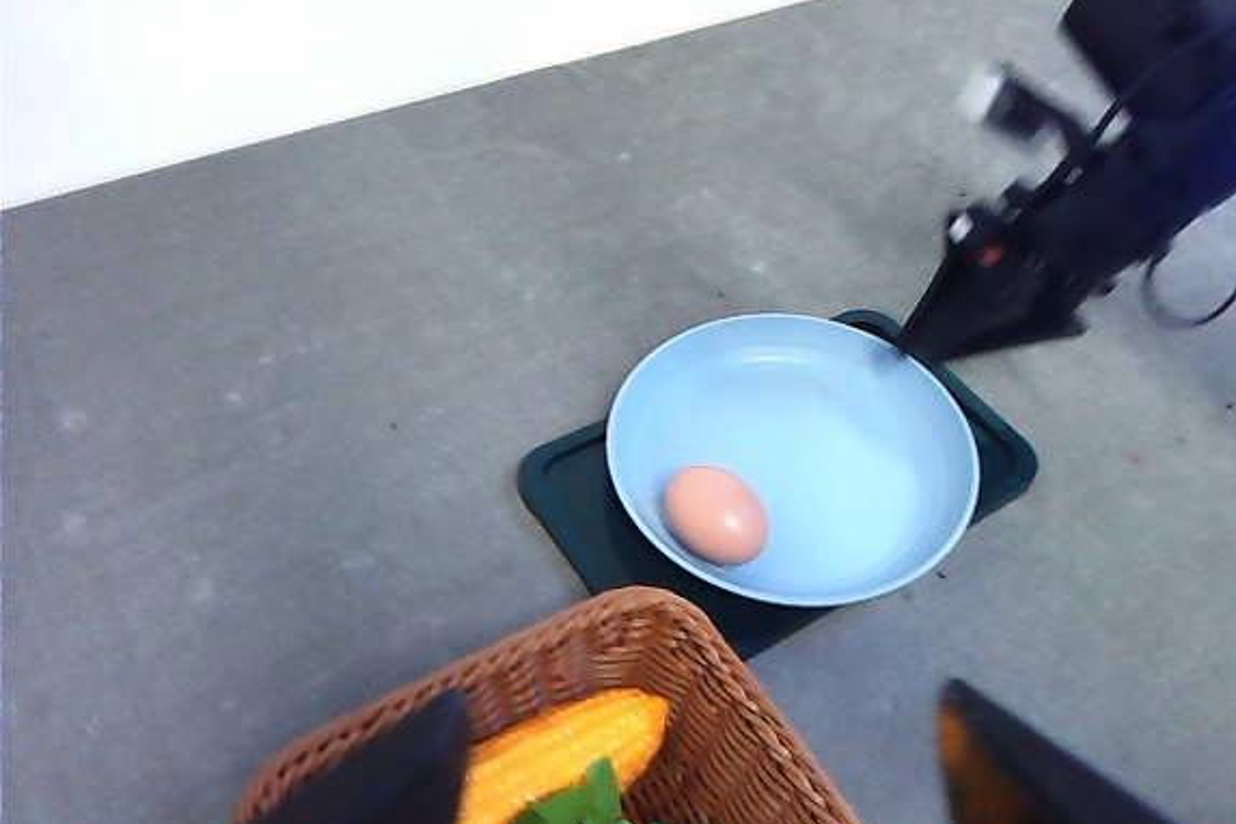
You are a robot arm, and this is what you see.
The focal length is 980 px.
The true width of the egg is 5.1 cm.
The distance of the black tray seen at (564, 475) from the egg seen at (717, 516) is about 10.4 cm.
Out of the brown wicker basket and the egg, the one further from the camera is the egg.
